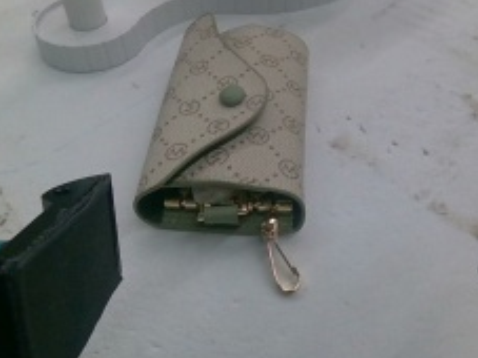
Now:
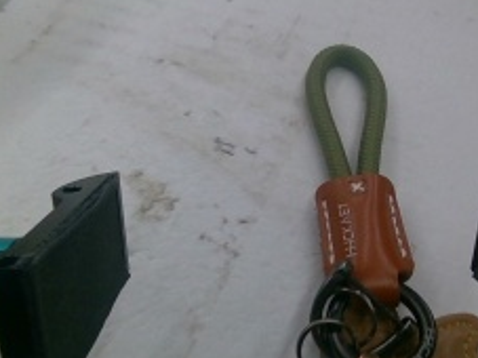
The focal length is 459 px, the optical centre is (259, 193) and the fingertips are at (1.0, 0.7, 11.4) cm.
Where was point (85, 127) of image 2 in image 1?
[428, 63]
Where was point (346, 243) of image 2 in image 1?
out of view
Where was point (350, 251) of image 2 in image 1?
out of view
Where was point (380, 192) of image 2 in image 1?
out of view
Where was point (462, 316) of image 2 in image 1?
out of view
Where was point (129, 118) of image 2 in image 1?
[458, 65]
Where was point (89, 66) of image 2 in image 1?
[425, 31]
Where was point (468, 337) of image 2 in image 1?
out of view
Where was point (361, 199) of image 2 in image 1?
out of view
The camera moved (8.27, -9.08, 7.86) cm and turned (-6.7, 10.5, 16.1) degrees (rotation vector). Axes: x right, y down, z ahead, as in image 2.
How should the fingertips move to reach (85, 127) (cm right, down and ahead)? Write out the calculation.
Same point in image 1: (428, 63)
Lens distortion: small
Corrected for the turn = (428, 63) rotated by (6.7, -10.5, -16.1) degrees = (294, -21)
Parallax in x = 294 - 85 = 209 px
Pixels from centre = 294 - 259 = 35 px
Depth = (focal length * move right - pixels from centre * move ahead) / parallax = (459 * 8.27 - 35 * 7.86) / 209 = (3795.93 - 275.1) / 209 = 3520.83 / 209 = 16.8 cm
Right of the camera = (x - centre x) * depth / focal length = (85 - 259) * 16.8 / 459 = -6.4 cm
Down from the camera = (y - centre y) * depth / focal length = (127 - 193) * 16.8 / 459 = -2.4 cm
From the fingertips = (right, down, depth) - fingertips = (-6.4, -2.4, 16.8) - (1.0, 0.7, 11.4) = (-7.4, -3.1, 5.4) cm
Is that point where the fingertips would close? no
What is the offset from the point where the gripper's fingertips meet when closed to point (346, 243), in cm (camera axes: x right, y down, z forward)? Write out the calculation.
Same point in image 1: out of view, so can't triangulate
Estimated depth ~ 12.6 cm
Right of the camera = (x - centre x) * depth / focal length = (346 - 259) * 12.6 / 459 = 2.4 cm
Down from the camera = (y - centre y) * depth / focal length = (243 - 193) * 12.6 / 459 = 1.4 cm
From the fingertips = (right, down, depth) - fingertips = (2.4, 1.4, 12.6) - (1.0, 0.7, 11.4) = (1.4, 0.7, 1.2) cm
Is that point where the fingertips would close? maybe
